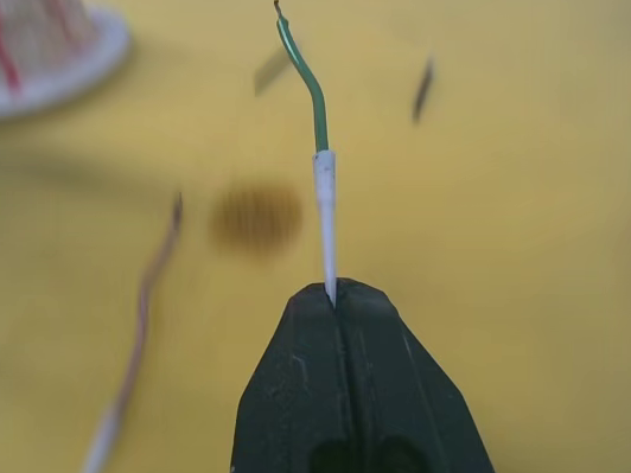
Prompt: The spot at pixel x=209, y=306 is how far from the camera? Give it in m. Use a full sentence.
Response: In camera coordinates, the spot at pixel x=209, y=306 has a depth of 0.151 m.

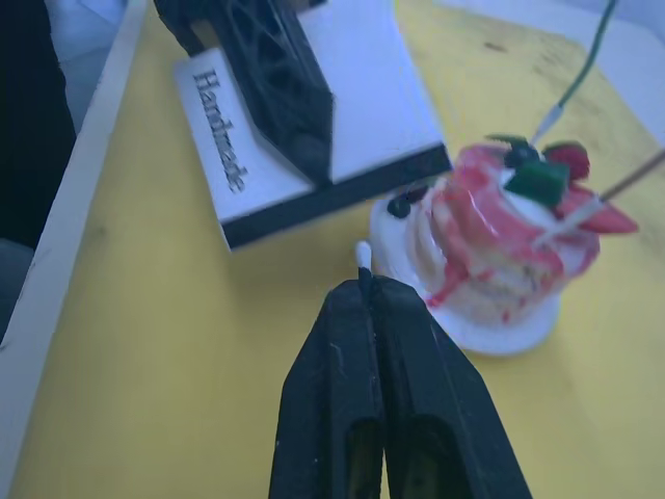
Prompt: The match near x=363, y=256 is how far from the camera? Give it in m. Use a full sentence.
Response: In camera coordinates, the match near x=363, y=256 has a depth of 0.127 m.

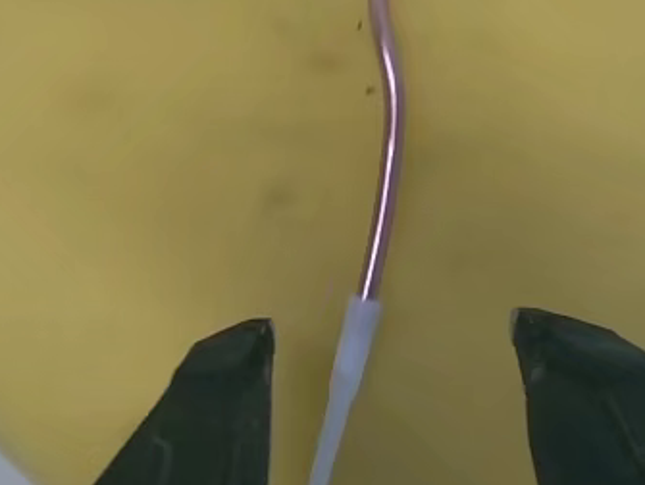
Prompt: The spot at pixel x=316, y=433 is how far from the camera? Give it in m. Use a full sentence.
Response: In camera coordinates, the spot at pixel x=316, y=433 has a depth of 0.111 m.

